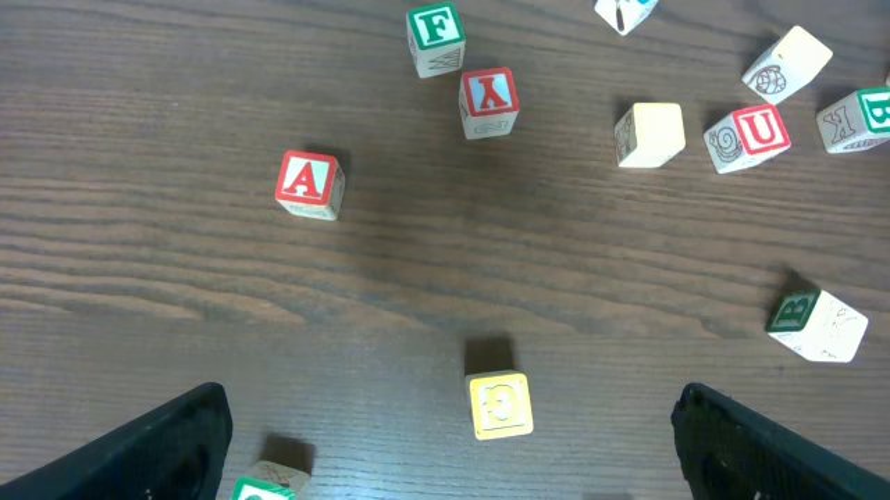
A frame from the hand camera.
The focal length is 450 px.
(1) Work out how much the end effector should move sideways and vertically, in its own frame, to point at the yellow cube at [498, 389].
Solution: Right: 27 millimetres and down: 95 millimetres
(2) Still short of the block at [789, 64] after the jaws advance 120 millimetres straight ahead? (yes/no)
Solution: Yes
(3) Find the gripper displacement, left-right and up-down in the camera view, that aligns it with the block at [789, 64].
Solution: Right: 215 millimetres and up: 54 millimetres
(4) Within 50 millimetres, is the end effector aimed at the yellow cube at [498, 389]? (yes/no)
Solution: No
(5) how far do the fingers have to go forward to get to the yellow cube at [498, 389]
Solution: Roughly 107 millimetres
